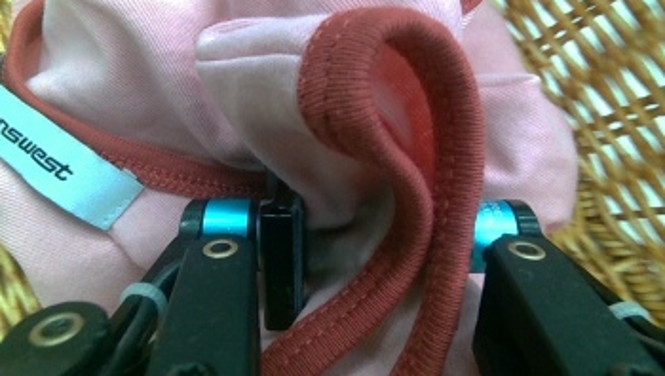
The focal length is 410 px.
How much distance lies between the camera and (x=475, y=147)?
80mm

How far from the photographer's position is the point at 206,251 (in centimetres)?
7.3

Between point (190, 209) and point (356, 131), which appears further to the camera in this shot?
point (190, 209)

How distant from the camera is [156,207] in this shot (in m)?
0.115

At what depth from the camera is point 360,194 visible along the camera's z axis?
0.344 feet

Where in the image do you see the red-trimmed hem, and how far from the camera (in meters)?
(441, 143), 0.081 meters

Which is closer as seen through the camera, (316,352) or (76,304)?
(76,304)

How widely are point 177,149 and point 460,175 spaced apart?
7.5 cm

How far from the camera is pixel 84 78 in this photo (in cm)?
11.5

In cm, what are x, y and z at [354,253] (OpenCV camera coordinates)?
(0.5, 1.5, 9.4)

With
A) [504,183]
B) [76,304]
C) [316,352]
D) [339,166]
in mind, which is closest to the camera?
[76,304]

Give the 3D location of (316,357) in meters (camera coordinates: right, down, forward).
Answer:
(-0.003, 0.033, 0.080)

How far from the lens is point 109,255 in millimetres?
116

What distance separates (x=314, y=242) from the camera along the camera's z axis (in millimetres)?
101

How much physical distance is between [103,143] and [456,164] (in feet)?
0.314

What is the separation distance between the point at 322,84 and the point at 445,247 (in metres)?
0.039

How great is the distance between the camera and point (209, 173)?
114 millimetres

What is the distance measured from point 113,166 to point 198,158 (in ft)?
0.078
